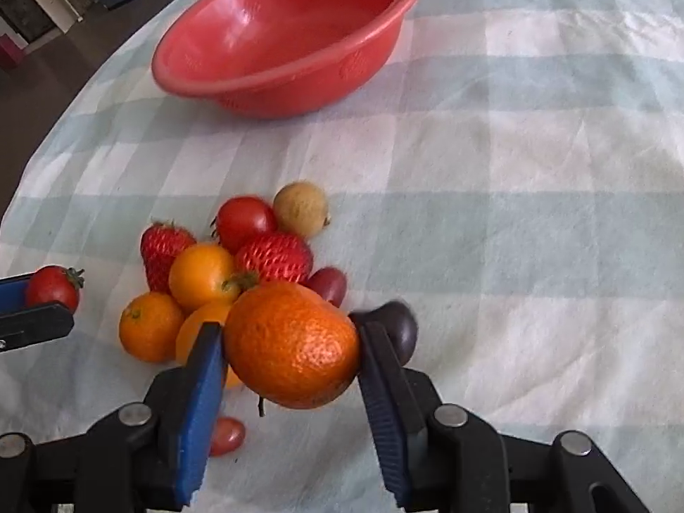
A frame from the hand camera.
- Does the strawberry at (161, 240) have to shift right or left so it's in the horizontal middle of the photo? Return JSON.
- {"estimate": "right"}
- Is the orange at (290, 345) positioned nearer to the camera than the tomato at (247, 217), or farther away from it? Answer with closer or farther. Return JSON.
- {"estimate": "closer"}
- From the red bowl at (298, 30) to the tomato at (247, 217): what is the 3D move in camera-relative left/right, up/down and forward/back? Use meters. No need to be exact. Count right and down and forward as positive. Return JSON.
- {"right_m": -0.03, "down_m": 0.16, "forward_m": -0.11}
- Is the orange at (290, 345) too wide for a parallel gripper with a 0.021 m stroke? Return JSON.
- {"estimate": true}
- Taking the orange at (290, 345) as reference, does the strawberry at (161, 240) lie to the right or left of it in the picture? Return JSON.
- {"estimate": "left"}
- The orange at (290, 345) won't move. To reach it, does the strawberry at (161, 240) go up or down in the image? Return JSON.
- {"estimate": "down"}
